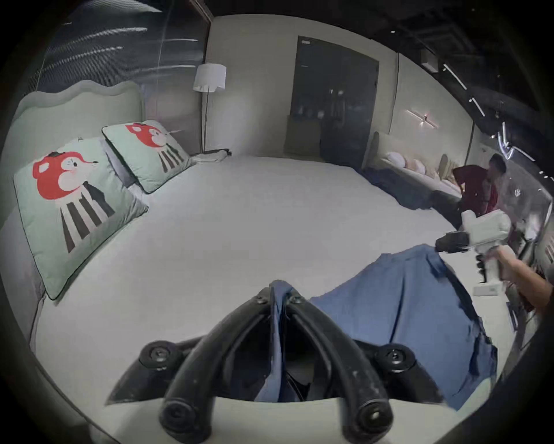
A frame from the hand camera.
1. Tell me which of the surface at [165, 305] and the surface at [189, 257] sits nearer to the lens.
That's the surface at [165, 305].
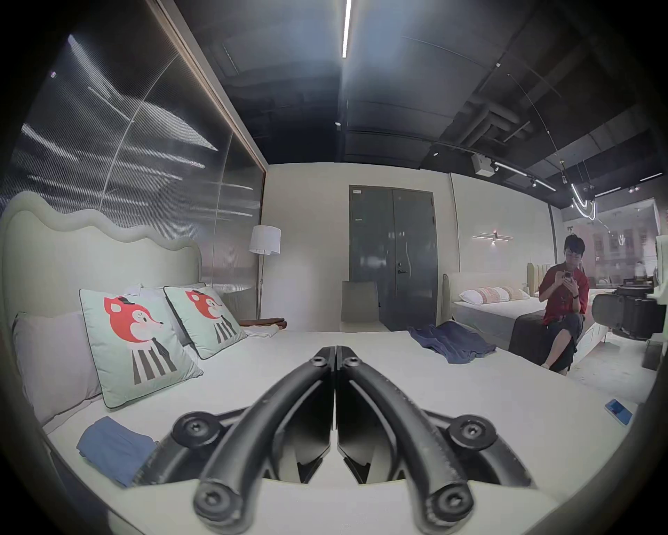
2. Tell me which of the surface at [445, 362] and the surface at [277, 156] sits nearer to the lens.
That's the surface at [445, 362].
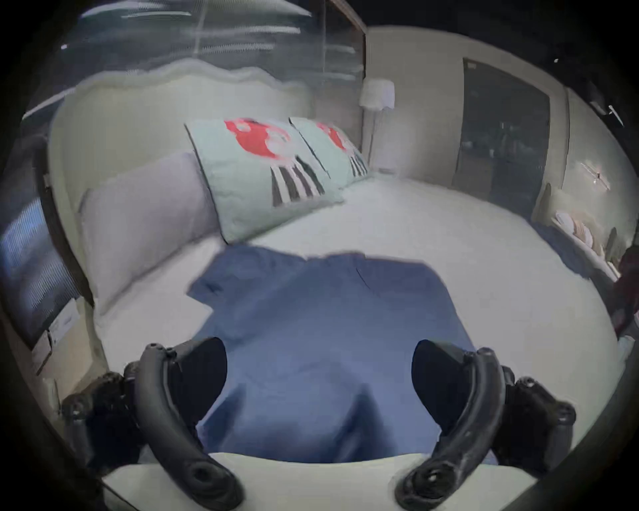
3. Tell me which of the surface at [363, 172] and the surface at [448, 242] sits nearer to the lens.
That's the surface at [448, 242].
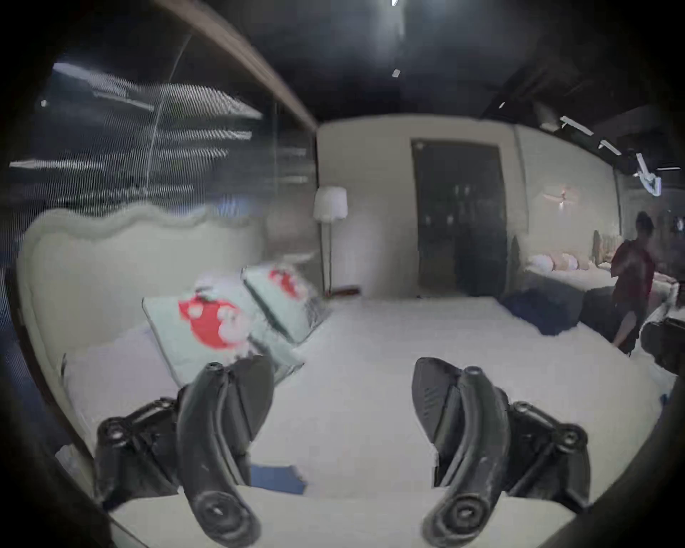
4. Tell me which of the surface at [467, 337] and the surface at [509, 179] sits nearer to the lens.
That's the surface at [467, 337].
